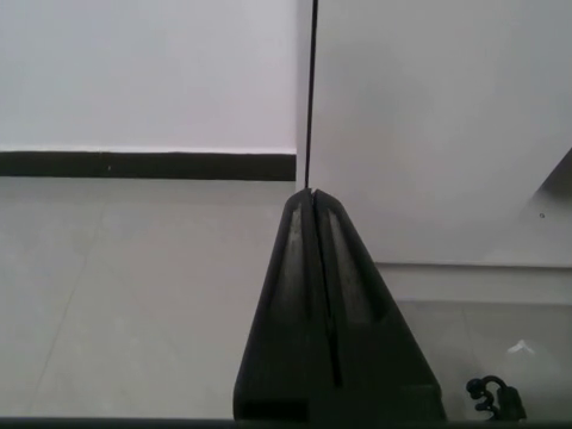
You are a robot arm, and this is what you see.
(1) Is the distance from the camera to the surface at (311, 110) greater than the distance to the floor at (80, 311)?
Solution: nope
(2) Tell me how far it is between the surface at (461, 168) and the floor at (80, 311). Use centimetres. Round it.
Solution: 52 centimetres
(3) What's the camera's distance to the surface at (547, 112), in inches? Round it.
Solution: 11 inches
